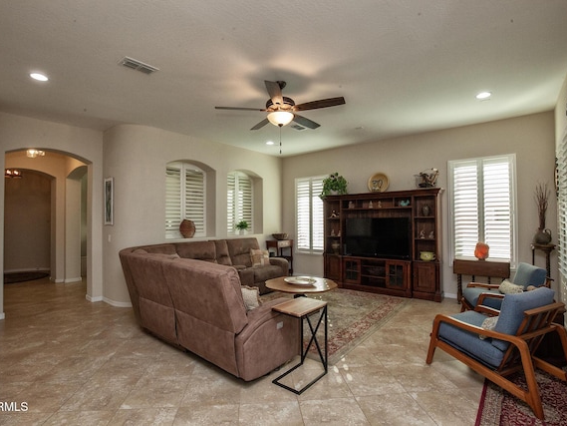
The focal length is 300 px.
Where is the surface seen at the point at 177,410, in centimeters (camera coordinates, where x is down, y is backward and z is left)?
(147, -224, 79)

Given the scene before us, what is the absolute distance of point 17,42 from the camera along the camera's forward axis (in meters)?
2.62

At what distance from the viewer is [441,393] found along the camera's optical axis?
2.51 m

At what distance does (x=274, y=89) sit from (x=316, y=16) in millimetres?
833

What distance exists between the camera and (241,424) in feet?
6.89

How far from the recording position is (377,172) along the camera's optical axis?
6264 millimetres

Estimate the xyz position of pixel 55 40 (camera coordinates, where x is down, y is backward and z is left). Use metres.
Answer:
(-1.51, -2.60, 2.00)

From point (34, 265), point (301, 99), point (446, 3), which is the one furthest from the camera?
point (34, 265)

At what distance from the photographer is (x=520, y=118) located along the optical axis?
4842 millimetres

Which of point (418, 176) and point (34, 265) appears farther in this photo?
point (34, 265)

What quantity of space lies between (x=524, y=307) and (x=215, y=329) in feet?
8.08

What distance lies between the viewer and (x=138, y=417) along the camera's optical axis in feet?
7.06

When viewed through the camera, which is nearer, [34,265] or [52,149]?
[52,149]

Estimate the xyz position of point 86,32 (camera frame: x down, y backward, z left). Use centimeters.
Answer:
(-152, -250, 166)

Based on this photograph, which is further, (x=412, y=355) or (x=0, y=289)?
(x=0, y=289)

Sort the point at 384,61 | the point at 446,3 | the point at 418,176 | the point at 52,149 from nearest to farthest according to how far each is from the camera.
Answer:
the point at 446,3
the point at 384,61
the point at 52,149
the point at 418,176

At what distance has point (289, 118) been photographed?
10.9ft

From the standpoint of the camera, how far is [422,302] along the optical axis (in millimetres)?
5140

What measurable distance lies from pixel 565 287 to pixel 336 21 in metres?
3.91

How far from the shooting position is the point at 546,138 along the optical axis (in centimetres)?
467

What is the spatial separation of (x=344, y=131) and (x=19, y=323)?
5739 mm

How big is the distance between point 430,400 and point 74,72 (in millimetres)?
4563

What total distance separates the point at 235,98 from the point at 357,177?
3.51 m
